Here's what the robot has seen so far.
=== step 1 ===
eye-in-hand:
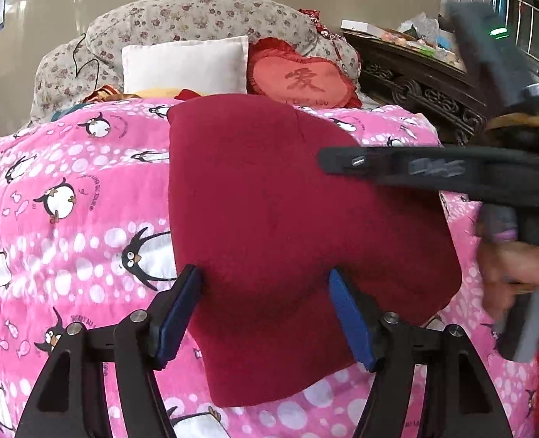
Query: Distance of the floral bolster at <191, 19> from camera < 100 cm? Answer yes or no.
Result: yes
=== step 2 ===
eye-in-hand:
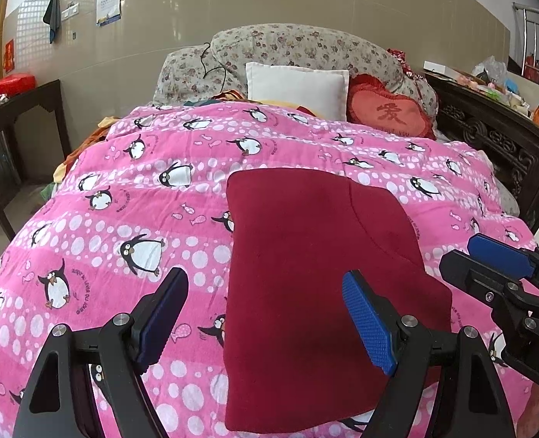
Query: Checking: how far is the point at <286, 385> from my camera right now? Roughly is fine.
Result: 11 cm, roughly.
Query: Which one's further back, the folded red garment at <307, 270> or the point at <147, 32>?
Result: The more distant is the point at <147, 32>.
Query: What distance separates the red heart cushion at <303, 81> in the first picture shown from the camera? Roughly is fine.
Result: I'd estimate 67 cm.
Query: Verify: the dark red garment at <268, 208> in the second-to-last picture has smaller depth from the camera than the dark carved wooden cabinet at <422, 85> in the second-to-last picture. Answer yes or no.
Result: yes
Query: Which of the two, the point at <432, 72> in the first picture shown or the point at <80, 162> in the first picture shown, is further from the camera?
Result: It's the point at <432, 72> in the first picture shown.
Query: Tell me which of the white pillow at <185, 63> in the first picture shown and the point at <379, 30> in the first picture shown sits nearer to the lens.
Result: The white pillow at <185, 63> in the first picture shown is nearer the lens.
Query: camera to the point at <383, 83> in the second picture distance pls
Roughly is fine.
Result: Maybe 85 cm.
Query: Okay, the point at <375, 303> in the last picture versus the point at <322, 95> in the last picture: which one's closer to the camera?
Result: The closer one is the point at <375, 303> in the last picture.
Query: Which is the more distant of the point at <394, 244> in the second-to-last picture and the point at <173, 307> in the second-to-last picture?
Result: Looks like the point at <394, 244> in the second-to-last picture.
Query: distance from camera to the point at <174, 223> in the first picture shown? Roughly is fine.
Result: Close to 13 cm.
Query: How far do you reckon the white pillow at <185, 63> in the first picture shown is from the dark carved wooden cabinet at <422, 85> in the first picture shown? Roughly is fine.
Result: 93 cm or so.
